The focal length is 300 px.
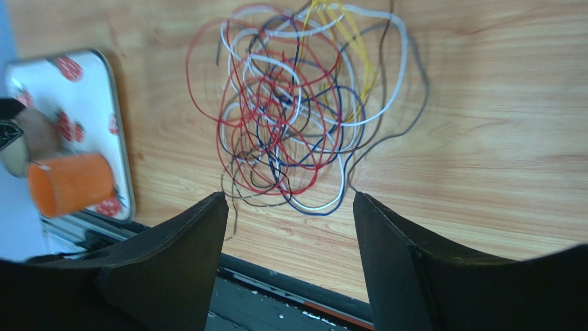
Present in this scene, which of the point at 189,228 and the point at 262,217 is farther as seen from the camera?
the point at 262,217

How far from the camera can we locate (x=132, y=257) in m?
0.071

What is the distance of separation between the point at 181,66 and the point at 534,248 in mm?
385

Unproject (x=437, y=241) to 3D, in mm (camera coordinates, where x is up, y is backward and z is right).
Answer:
(-22, -83, 42)

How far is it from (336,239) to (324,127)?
113 mm

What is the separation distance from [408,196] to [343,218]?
67 mm

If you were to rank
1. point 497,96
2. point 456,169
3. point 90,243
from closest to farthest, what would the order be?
point 497,96 < point 456,169 < point 90,243

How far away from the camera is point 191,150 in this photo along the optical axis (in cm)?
37.9

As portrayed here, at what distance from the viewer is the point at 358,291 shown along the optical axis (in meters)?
0.300

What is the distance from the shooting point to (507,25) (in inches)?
7.69

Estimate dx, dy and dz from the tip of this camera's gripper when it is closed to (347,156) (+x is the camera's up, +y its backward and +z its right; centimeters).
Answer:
(2.5, -12.4, 5.3)

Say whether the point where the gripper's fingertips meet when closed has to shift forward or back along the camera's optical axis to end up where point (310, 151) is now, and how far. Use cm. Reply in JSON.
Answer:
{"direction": "forward", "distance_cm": 14.2}

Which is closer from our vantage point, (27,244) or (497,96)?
(497,96)

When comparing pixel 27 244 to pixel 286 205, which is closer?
pixel 286 205

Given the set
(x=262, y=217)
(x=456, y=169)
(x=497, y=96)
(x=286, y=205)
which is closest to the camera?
(x=497, y=96)

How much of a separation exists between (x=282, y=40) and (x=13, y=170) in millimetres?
555

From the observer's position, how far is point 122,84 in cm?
42.0

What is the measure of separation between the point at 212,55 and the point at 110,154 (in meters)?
0.268

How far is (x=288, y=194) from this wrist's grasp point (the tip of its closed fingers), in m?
0.168

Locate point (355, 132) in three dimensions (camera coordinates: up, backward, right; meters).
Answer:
(0.028, -0.265, 0.058)

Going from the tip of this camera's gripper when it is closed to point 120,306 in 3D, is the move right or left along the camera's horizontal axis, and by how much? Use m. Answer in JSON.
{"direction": "left", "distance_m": 0.034}

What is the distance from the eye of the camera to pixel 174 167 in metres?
0.403

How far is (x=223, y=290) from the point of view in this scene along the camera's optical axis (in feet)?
1.331

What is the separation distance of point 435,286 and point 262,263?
31.7 cm

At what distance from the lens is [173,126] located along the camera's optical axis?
0.386 meters

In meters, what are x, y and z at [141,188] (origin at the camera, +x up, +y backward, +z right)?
(-0.037, -0.454, -0.230)

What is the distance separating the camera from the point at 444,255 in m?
0.068
